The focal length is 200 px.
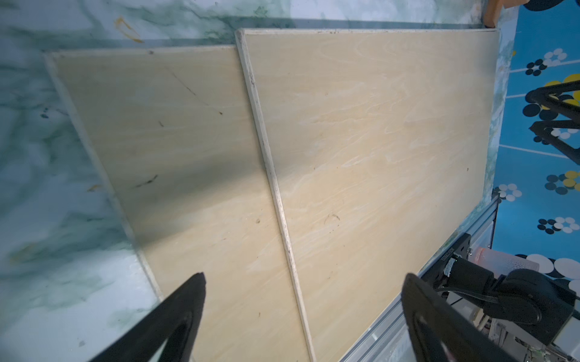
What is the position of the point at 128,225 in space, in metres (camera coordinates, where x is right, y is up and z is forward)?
(-0.091, -0.028, 0.107)

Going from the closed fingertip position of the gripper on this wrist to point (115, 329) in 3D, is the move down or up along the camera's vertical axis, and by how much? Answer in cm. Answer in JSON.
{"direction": "down", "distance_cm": 3.4}

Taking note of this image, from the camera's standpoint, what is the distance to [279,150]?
14.7 centimetres

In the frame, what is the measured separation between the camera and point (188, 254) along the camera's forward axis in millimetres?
125

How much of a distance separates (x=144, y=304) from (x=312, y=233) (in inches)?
4.76

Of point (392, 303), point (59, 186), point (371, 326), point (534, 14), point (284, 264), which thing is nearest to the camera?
point (59, 186)

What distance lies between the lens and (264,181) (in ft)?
0.48

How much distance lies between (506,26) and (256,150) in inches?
22.94

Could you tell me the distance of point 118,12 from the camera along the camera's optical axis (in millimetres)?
95

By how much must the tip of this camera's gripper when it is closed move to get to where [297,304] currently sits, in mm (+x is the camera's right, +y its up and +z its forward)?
(-2, -64, 88)

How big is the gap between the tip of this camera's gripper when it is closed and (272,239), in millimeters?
66

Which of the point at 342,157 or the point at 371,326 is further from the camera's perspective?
the point at 371,326

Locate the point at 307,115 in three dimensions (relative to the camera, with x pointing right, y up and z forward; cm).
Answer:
(0.6, 3.9, 15.5)

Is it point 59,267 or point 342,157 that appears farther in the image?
point 342,157

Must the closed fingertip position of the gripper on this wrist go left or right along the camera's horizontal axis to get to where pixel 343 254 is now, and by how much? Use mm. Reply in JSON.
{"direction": "right", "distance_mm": 44}

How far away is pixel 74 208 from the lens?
9.8 cm

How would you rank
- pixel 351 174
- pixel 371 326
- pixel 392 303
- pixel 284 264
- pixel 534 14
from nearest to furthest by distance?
1. pixel 284 264
2. pixel 351 174
3. pixel 371 326
4. pixel 392 303
5. pixel 534 14

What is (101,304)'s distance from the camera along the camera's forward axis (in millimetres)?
109

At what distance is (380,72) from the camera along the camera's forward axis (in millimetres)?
192

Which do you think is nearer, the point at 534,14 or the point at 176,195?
the point at 176,195

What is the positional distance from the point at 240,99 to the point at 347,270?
0.19 m

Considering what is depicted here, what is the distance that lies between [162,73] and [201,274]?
98 mm

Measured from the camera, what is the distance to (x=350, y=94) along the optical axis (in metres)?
0.18

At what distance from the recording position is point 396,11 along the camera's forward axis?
0.671 feet

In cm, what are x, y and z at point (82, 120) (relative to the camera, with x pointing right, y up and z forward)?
(-10.0, 2.1, 9.3)

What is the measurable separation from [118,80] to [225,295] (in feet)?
0.45
